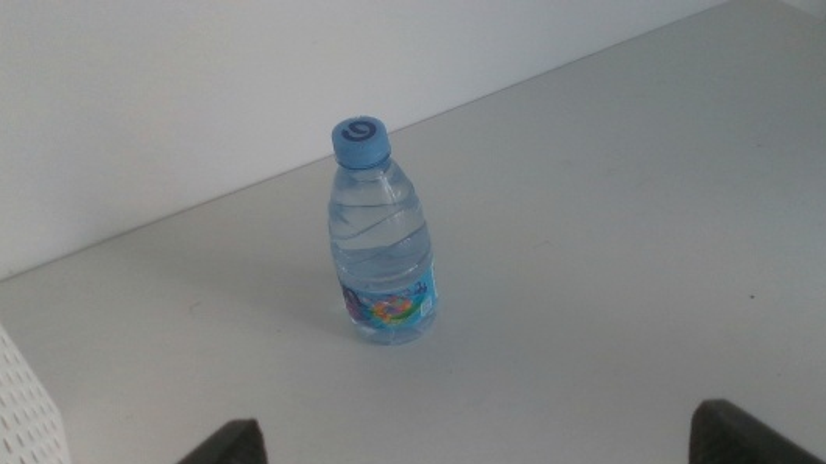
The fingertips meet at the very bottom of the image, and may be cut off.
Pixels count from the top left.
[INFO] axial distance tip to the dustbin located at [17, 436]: 23.1cm.
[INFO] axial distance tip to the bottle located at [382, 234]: 29.4cm.
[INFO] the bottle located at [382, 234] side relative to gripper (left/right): Left.
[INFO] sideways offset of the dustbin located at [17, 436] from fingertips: 24.6cm to the left.
